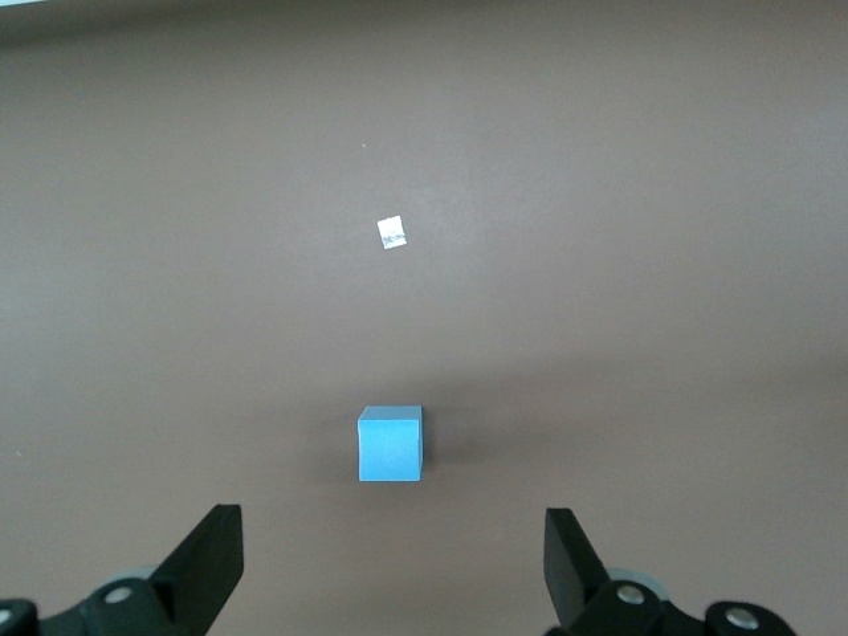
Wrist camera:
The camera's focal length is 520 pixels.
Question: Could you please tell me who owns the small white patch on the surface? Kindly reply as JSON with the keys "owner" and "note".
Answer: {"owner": null, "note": "The photo does not show who owns it, so I can't tell."}

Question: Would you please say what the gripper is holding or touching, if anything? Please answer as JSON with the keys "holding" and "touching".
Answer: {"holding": null, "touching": null}

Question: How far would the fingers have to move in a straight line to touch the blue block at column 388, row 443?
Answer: Roughly 0.337 metres.

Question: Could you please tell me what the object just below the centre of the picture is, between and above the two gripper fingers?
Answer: It is a blue block.

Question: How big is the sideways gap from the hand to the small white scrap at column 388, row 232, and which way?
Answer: Left: 0.031 metres.

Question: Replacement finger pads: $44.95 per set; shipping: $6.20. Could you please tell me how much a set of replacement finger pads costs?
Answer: $44.95 per set

